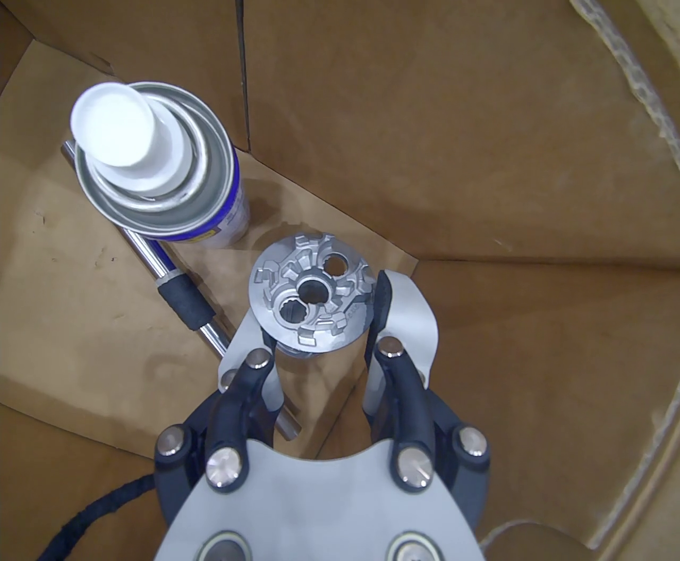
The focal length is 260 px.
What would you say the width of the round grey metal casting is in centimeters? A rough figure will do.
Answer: 5
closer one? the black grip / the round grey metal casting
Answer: round grey metal casting
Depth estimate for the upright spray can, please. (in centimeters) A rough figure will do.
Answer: 6
